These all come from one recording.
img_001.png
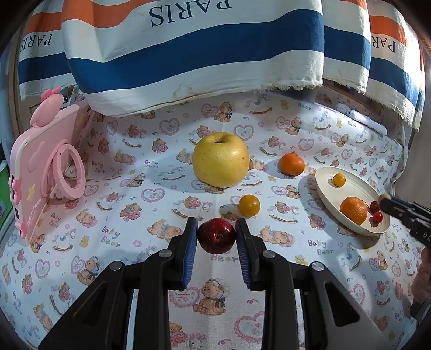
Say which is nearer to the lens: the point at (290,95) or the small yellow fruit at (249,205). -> the small yellow fruit at (249,205)
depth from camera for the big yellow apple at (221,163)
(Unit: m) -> 0.213 meters
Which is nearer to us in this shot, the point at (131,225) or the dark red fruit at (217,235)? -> the dark red fruit at (217,235)
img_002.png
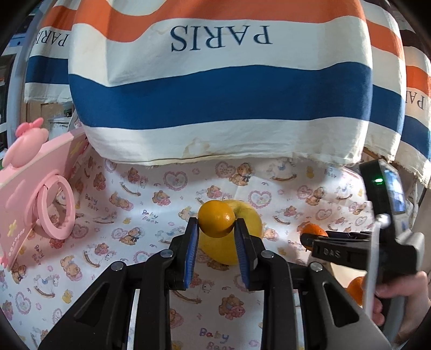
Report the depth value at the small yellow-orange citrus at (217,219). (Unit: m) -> 0.113 meters
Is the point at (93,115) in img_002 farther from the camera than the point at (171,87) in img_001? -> no
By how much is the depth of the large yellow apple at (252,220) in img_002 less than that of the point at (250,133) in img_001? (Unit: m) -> 0.096 meters
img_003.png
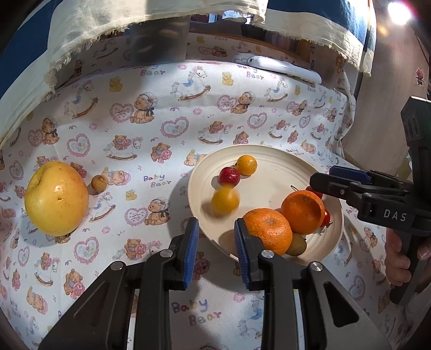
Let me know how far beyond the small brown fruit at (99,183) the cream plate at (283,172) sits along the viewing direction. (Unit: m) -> 0.061 meters
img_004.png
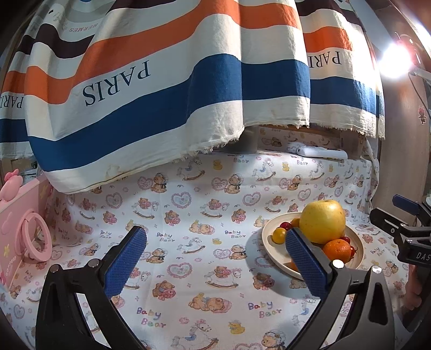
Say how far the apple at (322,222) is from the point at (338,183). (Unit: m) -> 0.205 meters
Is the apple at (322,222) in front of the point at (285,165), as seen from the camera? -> yes
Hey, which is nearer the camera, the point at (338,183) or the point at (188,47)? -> the point at (188,47)
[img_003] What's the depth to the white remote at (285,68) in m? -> 0.192 meters
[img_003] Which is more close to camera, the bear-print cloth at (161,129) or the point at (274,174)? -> the bear-print cloth at (161,129)
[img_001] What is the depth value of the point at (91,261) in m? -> 0.128 meters
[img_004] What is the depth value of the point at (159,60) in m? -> 0.196 meters
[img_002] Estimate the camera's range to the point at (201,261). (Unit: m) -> 0.201 meters
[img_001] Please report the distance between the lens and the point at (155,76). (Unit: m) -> 0.187 meters
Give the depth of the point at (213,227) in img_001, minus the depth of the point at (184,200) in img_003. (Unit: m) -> -0.082 meters
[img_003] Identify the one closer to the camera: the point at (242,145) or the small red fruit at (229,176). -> the small red fruit at (229,176)
